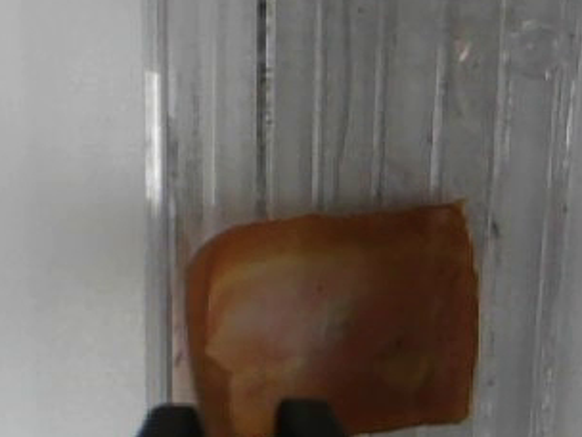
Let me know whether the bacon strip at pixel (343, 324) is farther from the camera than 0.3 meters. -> No.
